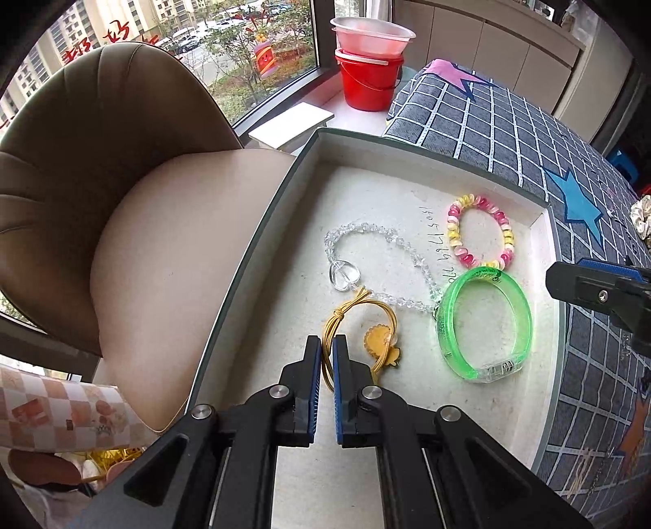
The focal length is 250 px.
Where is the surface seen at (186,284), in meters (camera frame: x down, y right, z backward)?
(0.007, -0.182, -0.285)

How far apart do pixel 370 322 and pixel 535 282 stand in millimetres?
116

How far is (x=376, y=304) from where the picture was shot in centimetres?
12.7

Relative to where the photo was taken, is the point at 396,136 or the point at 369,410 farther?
the point at 396,136

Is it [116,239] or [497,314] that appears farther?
[116,239]

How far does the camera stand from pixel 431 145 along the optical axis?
175 millimetres

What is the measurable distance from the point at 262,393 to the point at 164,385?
10.07 inches

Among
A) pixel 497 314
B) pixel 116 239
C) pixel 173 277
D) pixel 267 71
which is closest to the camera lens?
pixel 497 314

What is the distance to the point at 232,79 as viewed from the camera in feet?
2.167

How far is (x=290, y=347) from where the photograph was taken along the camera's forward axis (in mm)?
123

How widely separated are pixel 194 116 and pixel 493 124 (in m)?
0.464

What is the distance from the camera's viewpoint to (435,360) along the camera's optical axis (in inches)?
4.47

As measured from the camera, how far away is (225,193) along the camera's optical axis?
0.341 m

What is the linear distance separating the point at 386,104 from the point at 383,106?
0.053 feet

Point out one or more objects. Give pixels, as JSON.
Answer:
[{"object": "yellow hair tie", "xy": [358, 313]}, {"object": "shallow box", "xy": [547, 244]}]

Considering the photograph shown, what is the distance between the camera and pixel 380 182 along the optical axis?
159 millimetres

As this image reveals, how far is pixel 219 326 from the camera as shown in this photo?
0.115 metres

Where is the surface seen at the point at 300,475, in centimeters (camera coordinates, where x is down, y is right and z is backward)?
(10.0, -1.4, -9.8)
